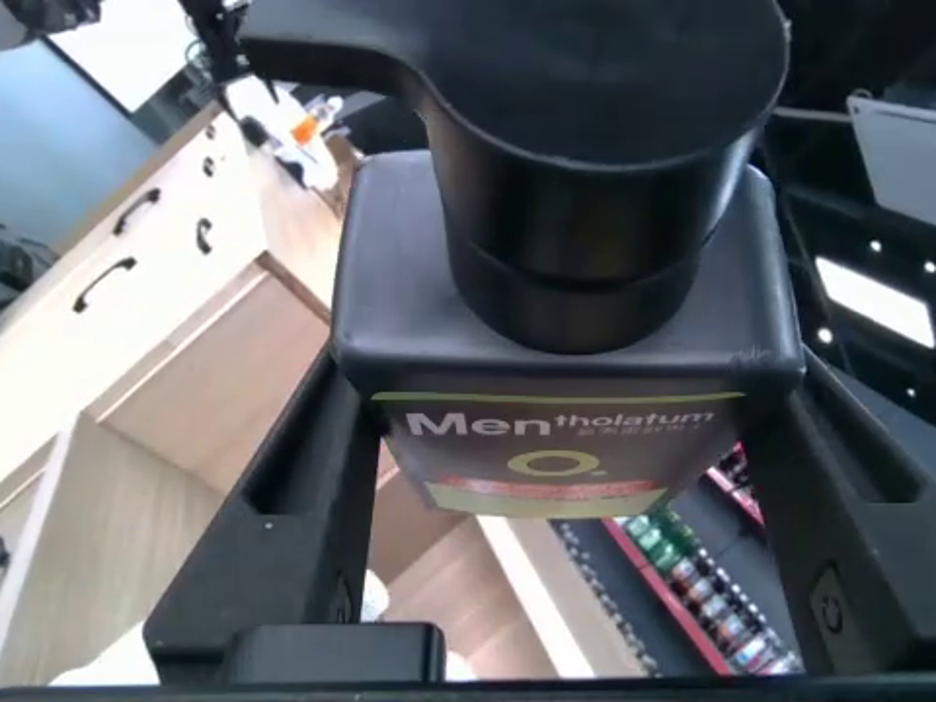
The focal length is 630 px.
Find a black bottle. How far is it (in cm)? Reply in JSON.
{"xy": [566, 348], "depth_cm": 8.1}
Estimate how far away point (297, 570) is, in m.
0.072
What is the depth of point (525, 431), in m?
0.102
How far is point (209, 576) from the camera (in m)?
0.071
